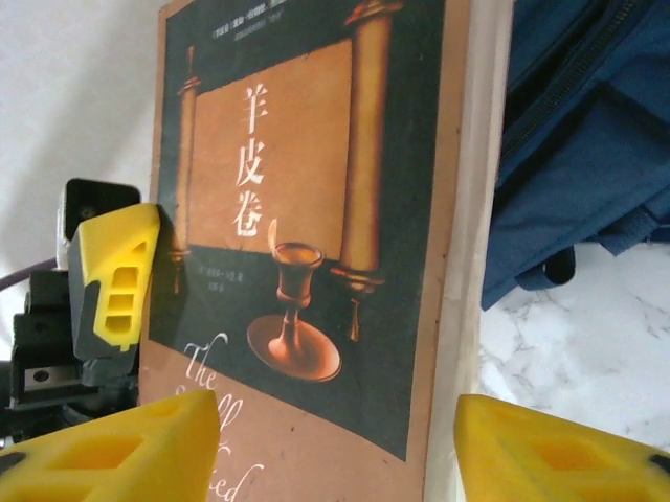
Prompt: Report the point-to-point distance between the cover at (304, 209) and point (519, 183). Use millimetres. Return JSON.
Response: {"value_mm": 155}

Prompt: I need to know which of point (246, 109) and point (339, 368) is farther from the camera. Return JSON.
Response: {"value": "point (246, 109)"}

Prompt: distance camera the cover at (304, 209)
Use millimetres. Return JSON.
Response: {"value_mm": 116}

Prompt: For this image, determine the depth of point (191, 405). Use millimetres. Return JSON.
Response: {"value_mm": 81}

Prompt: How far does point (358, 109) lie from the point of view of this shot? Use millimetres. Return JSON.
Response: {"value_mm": 103}

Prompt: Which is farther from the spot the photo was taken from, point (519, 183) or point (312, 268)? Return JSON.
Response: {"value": "point (519, 183)"}

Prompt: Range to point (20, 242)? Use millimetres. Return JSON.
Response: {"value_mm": 597}

